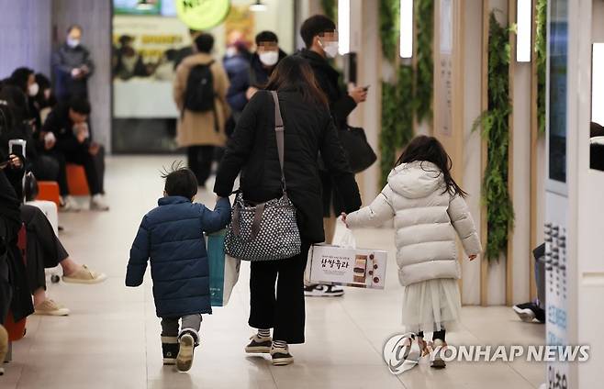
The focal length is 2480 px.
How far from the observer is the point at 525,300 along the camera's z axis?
15.4 metres

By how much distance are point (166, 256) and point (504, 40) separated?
12.4ft

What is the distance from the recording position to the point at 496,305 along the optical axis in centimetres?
1542

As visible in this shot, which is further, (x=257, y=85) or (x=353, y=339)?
(x=257, y=85)

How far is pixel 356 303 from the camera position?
622 inches

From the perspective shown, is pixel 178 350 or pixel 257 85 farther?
pixel 257 85

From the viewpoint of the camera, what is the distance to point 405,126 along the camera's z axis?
876 inches

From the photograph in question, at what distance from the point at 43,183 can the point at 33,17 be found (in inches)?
536

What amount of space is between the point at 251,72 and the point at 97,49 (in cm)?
2087

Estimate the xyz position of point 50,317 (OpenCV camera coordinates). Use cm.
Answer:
(-150, 73, 1473)

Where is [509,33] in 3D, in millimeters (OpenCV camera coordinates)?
(1248, -967, 14862)

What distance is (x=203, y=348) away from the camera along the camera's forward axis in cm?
1310

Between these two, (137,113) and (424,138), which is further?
(137,113)

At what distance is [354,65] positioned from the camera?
23798 mm

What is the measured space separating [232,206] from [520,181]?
3.41 metres

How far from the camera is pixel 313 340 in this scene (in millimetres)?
13485

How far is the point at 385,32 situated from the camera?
886 inches

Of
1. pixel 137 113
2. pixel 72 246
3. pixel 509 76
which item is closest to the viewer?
pixel 509 76

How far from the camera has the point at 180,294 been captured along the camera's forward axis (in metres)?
12.0

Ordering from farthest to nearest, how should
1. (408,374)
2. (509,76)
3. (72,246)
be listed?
(72,246), (509,76), (408,374)

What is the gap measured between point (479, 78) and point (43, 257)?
307 cm

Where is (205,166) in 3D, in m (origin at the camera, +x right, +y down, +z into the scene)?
(-1.18, -0.34, 30.17)

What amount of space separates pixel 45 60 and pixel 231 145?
26200 mm
